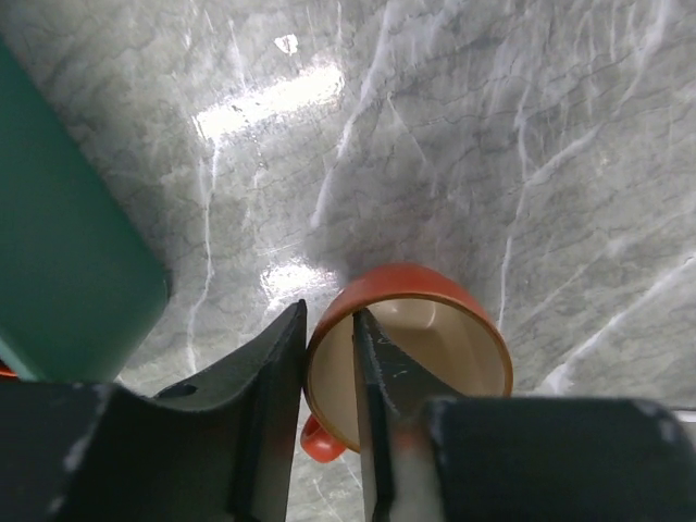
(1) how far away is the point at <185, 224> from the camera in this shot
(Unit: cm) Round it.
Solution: About 17 centimeters
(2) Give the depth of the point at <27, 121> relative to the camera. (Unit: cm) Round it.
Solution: About 14 centimeters
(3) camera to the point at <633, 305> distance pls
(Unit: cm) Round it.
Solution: About 18 centimeters
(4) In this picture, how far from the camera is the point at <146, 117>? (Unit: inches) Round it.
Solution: About 6 inches
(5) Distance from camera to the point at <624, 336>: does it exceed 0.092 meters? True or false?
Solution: True
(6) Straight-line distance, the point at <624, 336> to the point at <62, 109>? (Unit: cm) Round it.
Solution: About 25 centimeters
